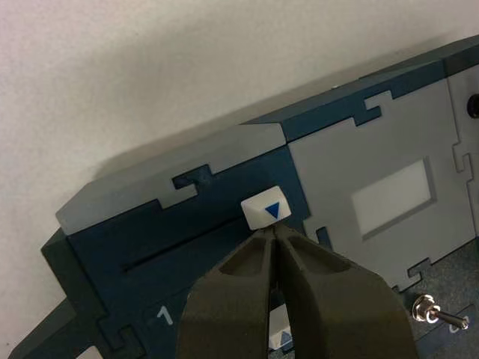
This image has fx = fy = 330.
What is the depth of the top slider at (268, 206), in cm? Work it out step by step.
True span ≈ 1.9 cm
Edge pixels: (245, 217), (286, 199)
Span in the image = √((286 - 245)² + (217 - 199)²) = 45 px
Depth = focal length × true span / span in the image = 330 × 1.9 / 45 = 13.9 cm
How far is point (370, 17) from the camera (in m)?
0.25
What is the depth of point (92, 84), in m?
0.20
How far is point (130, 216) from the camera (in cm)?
13.1
